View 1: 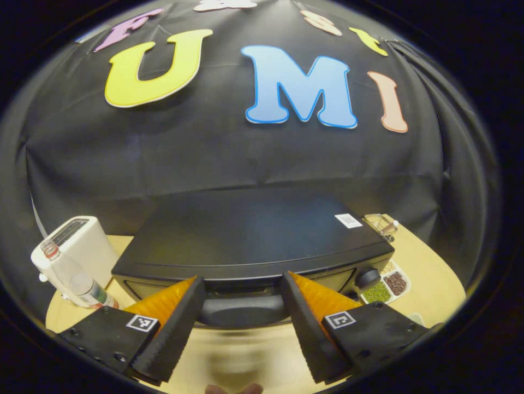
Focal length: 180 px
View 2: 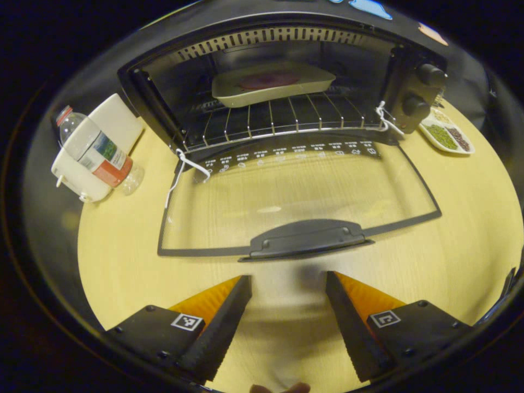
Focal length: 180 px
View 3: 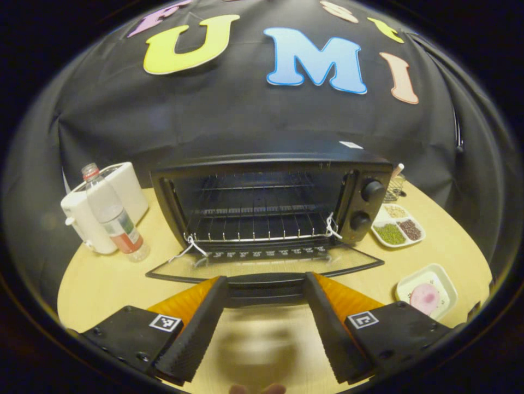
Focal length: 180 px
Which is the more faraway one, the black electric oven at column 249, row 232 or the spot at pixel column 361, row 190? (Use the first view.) The spot at pixel column 361, row 190
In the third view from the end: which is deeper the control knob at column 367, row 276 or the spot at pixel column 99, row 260 The spot at pixel column 99, row 260
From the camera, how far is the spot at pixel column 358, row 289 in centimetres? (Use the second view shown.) Around 9.5 centimeters
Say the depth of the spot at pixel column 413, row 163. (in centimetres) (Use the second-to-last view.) Around 18.1 centimeters
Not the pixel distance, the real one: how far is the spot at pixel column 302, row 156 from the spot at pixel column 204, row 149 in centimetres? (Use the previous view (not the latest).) Around 14.1 centimeters
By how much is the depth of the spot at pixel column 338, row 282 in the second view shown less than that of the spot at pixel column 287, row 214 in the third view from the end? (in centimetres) 15.0 centimeters
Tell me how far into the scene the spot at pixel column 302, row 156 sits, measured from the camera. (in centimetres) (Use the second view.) Around 22.3 centimeters
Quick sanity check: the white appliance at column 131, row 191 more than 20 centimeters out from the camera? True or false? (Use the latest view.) True
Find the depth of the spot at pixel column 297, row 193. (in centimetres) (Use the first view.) Around 34.6 centimeters
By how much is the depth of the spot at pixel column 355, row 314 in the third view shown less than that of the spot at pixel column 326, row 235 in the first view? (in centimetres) 14.2 centimeters
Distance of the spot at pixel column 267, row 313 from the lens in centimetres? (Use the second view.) Around 14.0 centimeters
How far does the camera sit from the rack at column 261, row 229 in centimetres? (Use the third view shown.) Around 33.7 centimeters
